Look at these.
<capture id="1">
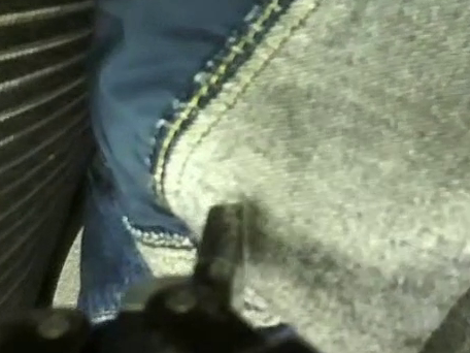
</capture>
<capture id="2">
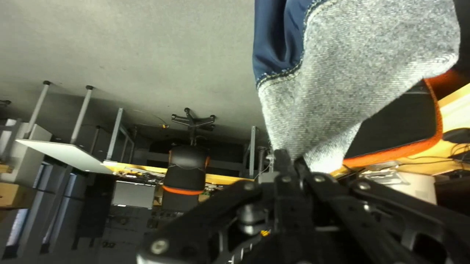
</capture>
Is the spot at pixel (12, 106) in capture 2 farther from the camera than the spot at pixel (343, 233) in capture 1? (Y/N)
Y
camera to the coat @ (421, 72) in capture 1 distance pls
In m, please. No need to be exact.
0.15 m
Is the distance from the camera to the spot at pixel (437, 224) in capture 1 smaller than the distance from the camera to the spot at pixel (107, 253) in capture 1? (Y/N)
Y
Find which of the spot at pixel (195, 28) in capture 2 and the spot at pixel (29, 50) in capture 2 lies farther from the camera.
The spot at pixel (29, 50) in capture 2
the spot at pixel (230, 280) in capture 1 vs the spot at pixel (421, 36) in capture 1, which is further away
The spot at pixel (421, 36) in capture 1
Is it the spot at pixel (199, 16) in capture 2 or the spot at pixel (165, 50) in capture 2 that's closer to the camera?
The spot at pixel (199, 16) in capture 2
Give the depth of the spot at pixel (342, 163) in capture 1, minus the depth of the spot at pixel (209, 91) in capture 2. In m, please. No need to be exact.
-2.97 m
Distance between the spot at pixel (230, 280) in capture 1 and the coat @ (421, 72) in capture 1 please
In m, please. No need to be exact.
0.06 m
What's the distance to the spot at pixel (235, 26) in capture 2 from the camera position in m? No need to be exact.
2.06 m
